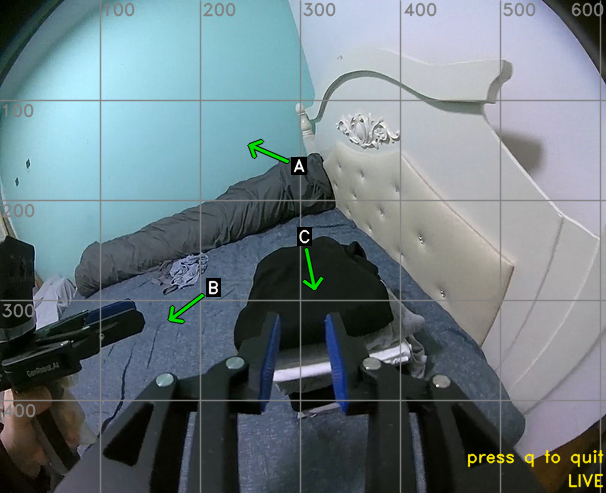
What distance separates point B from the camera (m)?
0.748m
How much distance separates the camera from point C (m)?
0.321m
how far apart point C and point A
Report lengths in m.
1.184m
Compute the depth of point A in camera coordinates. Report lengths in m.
1.213m
